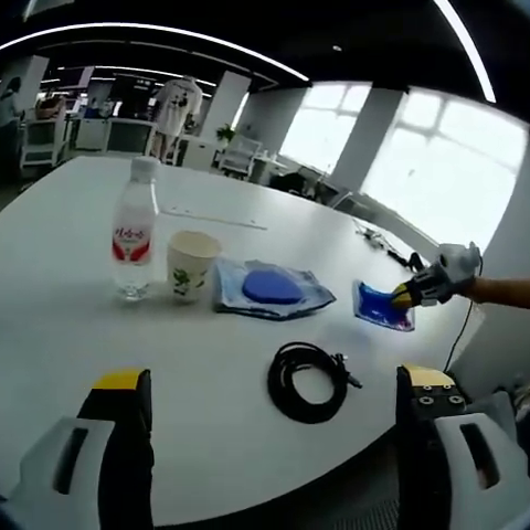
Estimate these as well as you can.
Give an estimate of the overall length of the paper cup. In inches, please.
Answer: 3.6 inches.
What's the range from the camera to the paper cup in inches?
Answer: 10.6 inches.
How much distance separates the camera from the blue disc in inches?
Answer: 15.2 inches.
